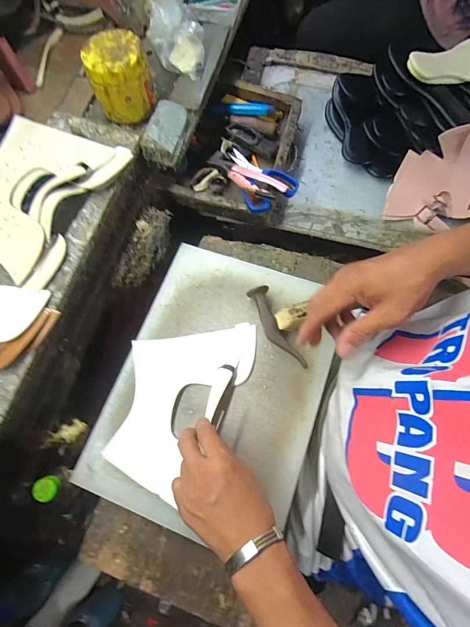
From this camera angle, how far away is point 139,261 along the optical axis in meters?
0.564

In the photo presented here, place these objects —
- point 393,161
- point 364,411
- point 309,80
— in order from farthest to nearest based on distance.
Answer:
point 309,80 → point 393,161 → point 364,411

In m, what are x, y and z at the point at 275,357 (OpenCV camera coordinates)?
(0.058, 0.063, 0.470)

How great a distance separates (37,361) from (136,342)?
0.416 feet

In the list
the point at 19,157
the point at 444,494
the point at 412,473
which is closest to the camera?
the point at 444,494

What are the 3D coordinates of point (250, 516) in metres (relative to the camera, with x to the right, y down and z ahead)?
(0.016, 0.201, 0.328)

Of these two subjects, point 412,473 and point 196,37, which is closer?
point 412,473

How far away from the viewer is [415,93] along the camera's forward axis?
0.622m

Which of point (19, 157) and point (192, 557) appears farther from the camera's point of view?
point (19, 157)

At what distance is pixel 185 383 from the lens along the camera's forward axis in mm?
464

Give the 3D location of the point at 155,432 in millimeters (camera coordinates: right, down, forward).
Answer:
(-107, 160, 443)

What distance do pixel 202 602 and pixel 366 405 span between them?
31.8 centimetres

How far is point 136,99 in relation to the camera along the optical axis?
0.523 metres

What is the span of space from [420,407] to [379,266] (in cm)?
14.3

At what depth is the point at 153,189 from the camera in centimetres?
57.2

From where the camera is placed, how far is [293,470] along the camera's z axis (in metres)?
0.433

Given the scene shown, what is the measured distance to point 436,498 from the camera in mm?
252

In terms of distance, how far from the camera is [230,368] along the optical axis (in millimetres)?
455

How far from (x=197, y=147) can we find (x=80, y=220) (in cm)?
30.9

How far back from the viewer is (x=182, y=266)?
531mm

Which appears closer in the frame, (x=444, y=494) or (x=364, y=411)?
(x=444, y=494)

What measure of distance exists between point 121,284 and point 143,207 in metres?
0.144

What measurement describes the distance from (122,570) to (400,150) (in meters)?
0.838
